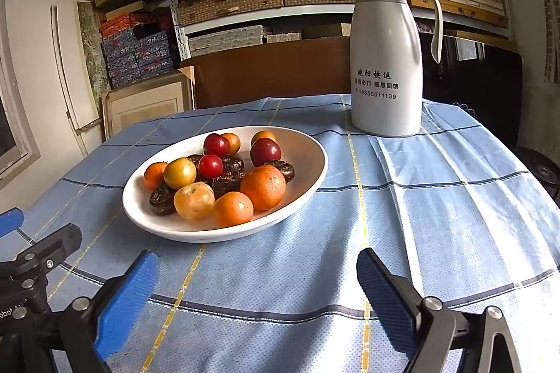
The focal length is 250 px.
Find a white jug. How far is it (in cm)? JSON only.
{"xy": [385, 41], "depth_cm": 31.9}
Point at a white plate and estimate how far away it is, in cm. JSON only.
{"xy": [301, 148], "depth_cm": 34.2}
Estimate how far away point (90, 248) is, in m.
0.254
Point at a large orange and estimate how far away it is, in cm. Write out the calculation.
Position in the image: (264, 185)
Opposite edges: (252, 170), (278, 204)
Size in the image = √((278 - 252)² + (204 - 170)²) = 43 px
Real size ≈ 4.1 cm
Distance = focal length × real size / size in the image = 250 × 4.1 / 43 = 23.8 cm
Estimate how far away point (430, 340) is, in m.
0.044
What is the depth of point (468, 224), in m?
0.192
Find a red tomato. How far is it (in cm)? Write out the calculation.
Position in the image: (210, 165)
Opposite edges: (198, 166), (223, 166)
Size in the image = 223 - 198 = 25 px
Real size ≈ 2.9 cm
Distance = focal length × real size / size in the image = 250 × 2.9 / 25 = 29.0 cm
